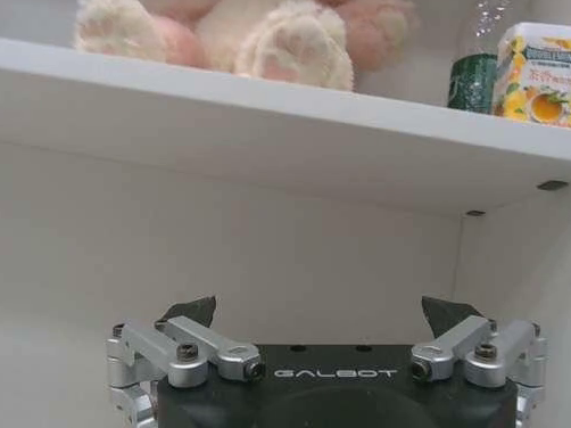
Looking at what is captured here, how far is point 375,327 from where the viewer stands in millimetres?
454

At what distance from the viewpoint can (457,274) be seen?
449 millimetres

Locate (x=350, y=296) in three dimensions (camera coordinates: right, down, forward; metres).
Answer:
(0.068, 0.085, 0.459)

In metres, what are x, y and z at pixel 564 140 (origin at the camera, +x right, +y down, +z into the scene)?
(0.148, -0.039, 0.229)

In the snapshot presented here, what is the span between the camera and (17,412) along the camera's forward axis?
46.6cm

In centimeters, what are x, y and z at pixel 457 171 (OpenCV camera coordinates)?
(11.3, -2.8, 28.6)

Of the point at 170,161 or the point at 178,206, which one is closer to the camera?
the point at 170,161

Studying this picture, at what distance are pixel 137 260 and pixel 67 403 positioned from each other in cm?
16.0

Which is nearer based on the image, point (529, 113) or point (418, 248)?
point (529, 113)

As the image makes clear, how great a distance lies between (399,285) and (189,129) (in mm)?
271

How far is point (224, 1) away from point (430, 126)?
24.4 centimetres

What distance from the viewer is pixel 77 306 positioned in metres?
0.47

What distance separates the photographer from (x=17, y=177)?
495 mm

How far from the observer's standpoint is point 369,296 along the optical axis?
0.46m

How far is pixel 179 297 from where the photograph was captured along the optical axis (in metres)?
0.47

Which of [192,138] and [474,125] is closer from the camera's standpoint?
[474,125]

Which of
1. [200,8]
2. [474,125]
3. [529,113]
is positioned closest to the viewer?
[474,125]

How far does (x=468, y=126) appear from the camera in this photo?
23.3 centimetres

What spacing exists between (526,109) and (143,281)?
38.6cm

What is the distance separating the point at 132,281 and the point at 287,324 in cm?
16.9

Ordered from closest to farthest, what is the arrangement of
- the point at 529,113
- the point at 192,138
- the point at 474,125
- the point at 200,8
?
the point at 474,125 < the point at 529,113 < the point at 192,138 < the point at 200,8

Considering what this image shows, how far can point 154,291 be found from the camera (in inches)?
18.57

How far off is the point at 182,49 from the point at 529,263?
0.29 metres
